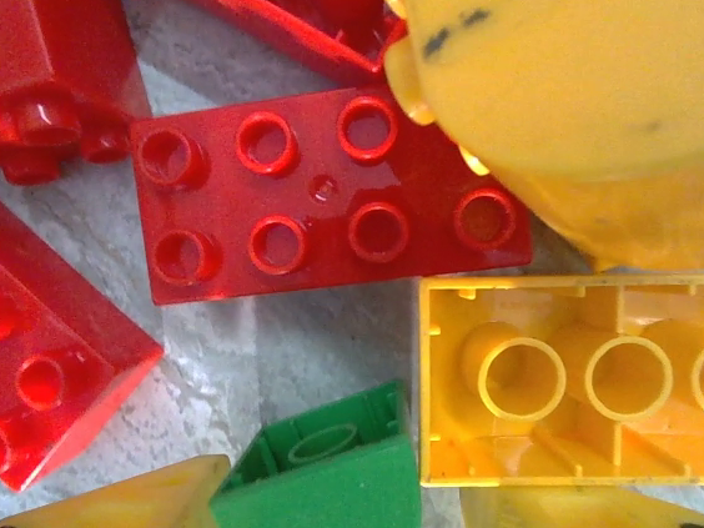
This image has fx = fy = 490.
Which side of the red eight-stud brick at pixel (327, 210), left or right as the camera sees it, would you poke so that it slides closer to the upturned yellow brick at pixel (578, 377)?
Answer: left
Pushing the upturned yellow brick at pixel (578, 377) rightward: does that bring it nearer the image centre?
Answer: no
